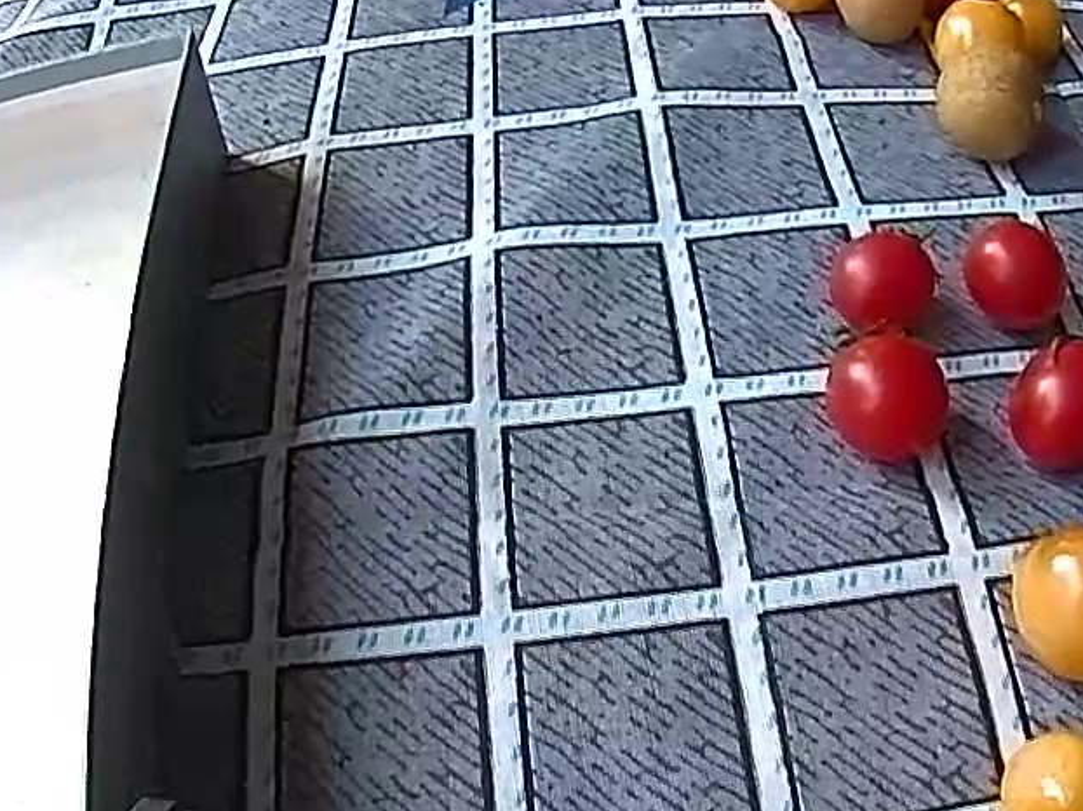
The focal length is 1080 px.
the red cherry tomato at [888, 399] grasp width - 2 cm
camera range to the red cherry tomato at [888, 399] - 18 cm
